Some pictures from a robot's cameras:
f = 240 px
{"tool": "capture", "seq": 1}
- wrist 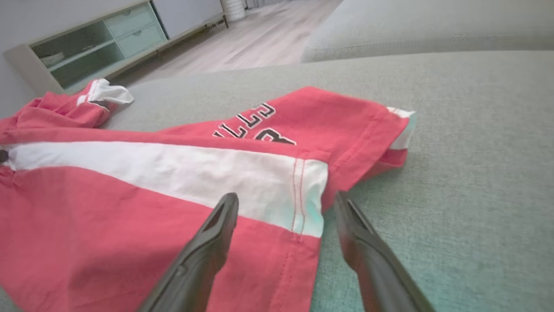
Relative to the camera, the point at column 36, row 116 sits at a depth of 12 inches.
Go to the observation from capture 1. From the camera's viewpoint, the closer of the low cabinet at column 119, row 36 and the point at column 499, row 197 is the point at column 499, row 197.
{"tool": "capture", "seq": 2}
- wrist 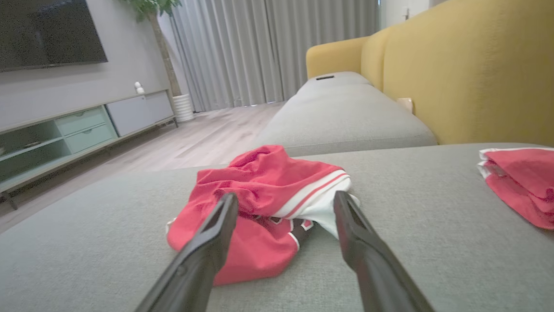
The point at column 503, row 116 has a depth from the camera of 20 inches.
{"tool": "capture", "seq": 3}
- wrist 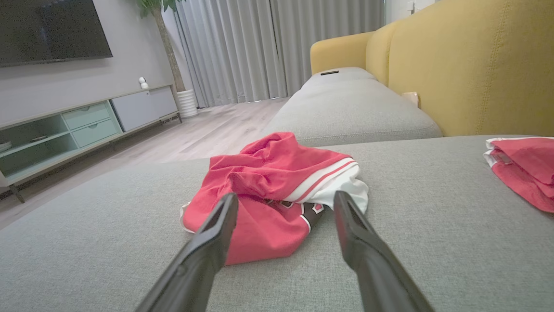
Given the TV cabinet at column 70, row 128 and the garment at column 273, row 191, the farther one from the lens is the TV cabinet.
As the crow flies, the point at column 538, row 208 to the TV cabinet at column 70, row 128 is 102 inches.
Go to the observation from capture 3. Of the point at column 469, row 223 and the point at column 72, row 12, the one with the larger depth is the point at column 72, row 12.
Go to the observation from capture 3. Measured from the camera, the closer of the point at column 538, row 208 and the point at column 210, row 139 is the point at column 538, row 208.
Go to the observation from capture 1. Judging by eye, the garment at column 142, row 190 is 6 inches from the camera.
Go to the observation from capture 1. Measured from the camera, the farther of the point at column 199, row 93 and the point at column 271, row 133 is the point at column 199, row 93.
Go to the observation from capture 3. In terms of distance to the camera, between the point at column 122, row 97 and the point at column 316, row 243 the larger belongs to the point at column 122, row 97.
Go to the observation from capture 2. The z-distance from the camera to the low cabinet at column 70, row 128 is 77 inches.
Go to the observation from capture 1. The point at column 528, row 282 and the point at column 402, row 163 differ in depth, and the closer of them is the point at column 528, row 282.
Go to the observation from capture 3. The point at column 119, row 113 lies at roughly 93 inches from the camera.
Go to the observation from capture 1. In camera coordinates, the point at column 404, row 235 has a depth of 5 inches.
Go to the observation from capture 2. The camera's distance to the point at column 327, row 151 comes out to 27 inches.
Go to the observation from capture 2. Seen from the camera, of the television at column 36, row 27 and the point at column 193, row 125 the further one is the point at column 193, row 125.
